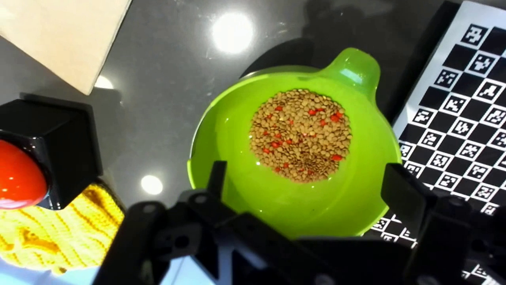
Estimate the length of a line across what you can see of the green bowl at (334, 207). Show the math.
True size ≈ 18.3 cm
Edges: (190, 182), (392, 132)
Size in pixels = √((392 − 190)² + (182 − 132)²) = 208 px
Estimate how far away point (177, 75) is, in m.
0.324
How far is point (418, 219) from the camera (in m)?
0.129
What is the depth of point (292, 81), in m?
0.284
